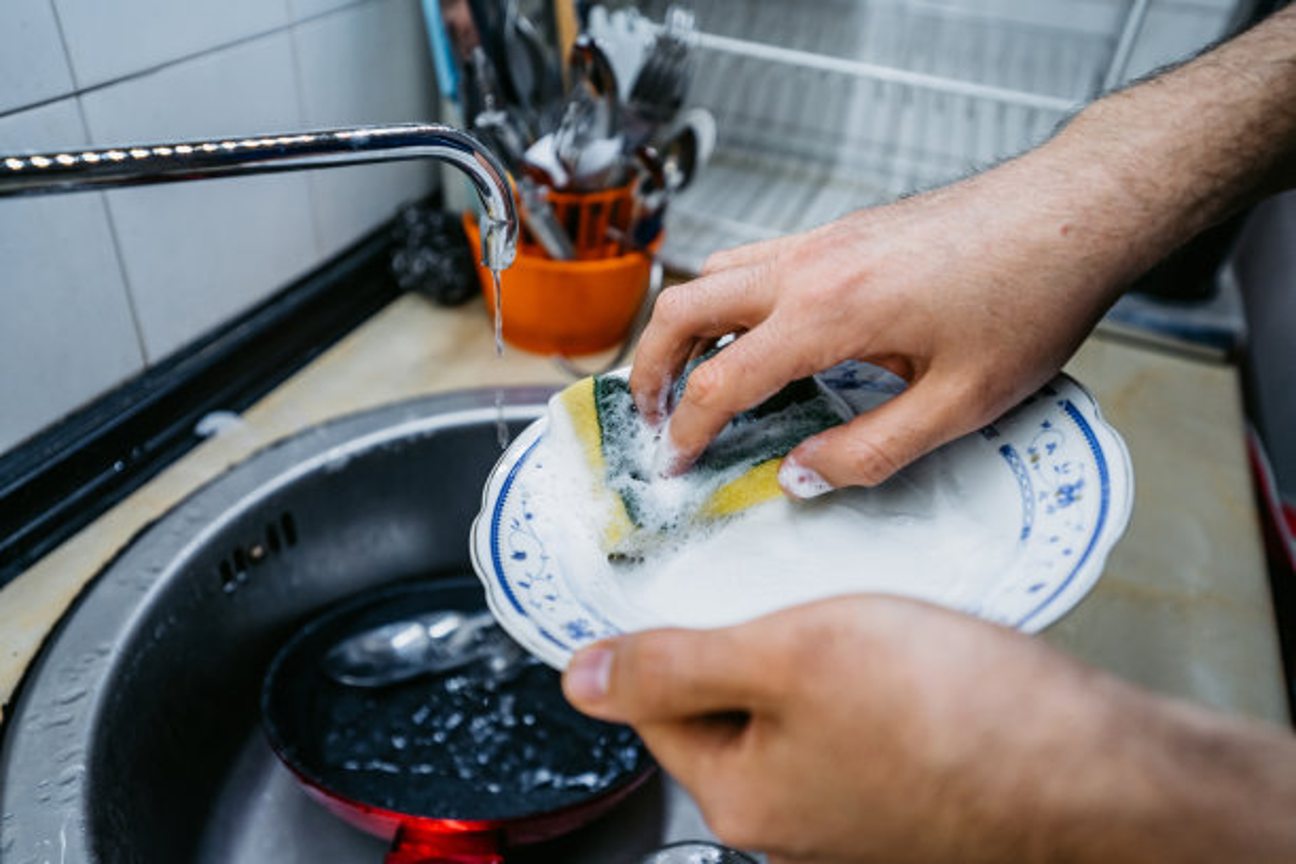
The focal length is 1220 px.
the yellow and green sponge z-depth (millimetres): 438
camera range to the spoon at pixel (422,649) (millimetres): 601
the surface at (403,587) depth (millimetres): 636
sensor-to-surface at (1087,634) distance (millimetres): 543
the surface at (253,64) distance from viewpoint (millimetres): 588
